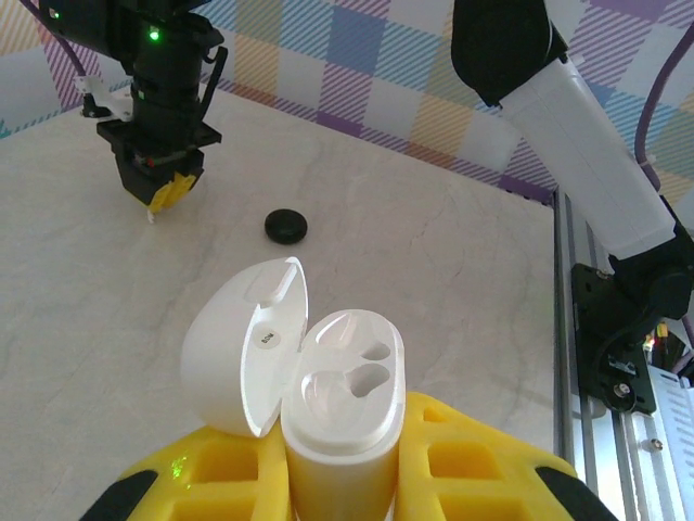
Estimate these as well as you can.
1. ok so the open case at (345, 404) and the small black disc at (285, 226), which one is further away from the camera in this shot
the small black disc
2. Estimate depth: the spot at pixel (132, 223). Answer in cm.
47 centimeters
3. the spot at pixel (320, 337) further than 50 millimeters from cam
yes
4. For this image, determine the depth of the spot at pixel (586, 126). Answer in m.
0.32 meters
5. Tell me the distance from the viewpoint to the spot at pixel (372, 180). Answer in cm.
62 centimeters
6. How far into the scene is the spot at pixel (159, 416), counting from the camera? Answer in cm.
32 centimeters
